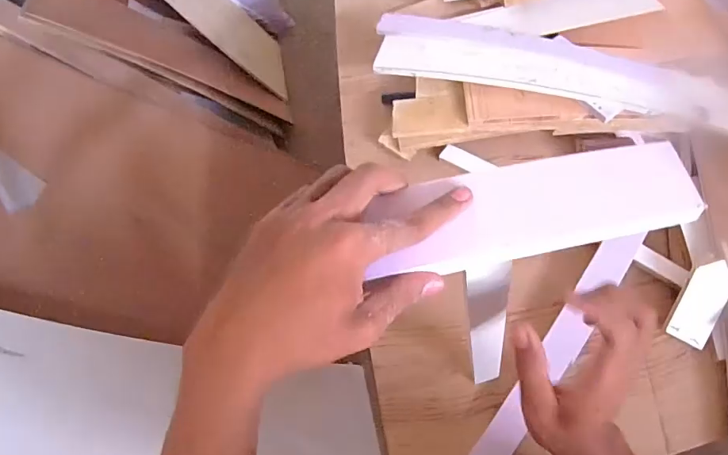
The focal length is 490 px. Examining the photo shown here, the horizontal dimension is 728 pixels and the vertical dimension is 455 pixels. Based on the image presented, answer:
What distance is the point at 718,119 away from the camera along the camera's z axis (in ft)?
2.339

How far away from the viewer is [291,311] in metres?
0.259

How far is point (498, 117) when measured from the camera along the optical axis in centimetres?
84.5

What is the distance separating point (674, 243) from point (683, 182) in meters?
0.523

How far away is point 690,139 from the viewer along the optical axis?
756mm

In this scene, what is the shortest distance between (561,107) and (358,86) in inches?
15.78

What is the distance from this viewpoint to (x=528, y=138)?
86.6 cm

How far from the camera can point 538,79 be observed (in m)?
0.769

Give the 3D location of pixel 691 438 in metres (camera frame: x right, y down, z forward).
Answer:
(0.516, 0.329, 0.595)

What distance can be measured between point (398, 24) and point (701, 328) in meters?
0.762

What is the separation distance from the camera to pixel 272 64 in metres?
1.771

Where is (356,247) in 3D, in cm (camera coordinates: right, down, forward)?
(-0.4, 1.1, 26.7)

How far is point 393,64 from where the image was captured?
862 mm

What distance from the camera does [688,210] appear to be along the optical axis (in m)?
0.305

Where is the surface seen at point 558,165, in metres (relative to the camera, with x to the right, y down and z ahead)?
(0.135, -0.047, 0.325)
